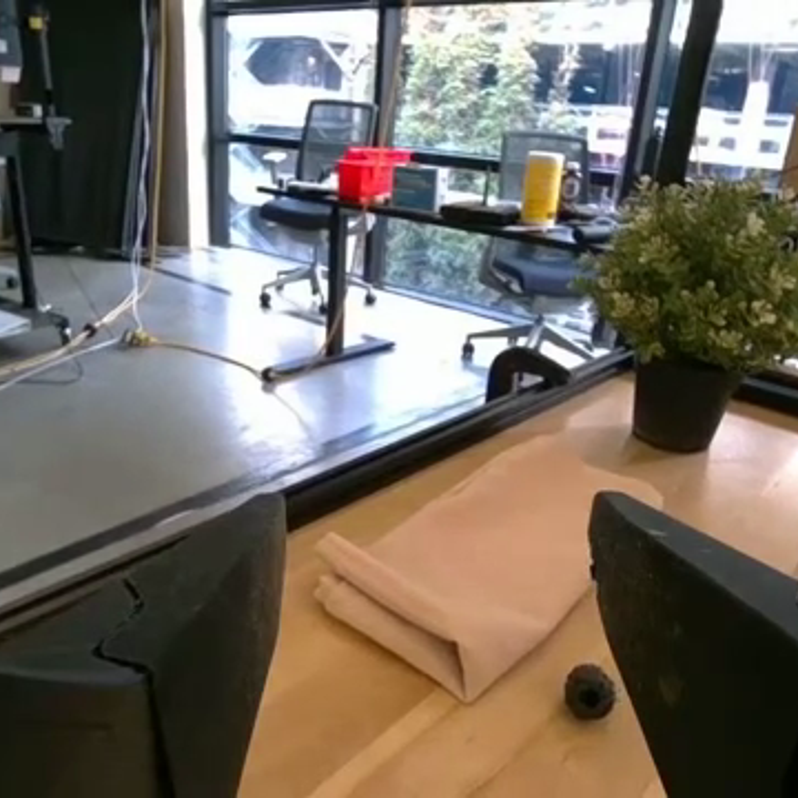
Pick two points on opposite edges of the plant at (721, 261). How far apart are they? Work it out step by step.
True span ≈ 13.6 cm
Opposite edges: (721, 182), (721, 366)
Span in the image = 366 − 182 = 184 px
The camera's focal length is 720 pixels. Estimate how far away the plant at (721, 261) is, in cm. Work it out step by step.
Depth = focal length × true span ÷ span in the image = 720 × 13.6 ÷ 184 = 53.2 cm
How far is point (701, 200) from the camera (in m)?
0.529
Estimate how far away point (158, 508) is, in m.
1.979
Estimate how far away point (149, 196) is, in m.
4.278
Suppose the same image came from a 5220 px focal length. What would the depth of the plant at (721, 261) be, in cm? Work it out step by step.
Depth = focal length × true span ÷ span in the image = 5220 × 13.6 ÷ 184 = 385.8 cm
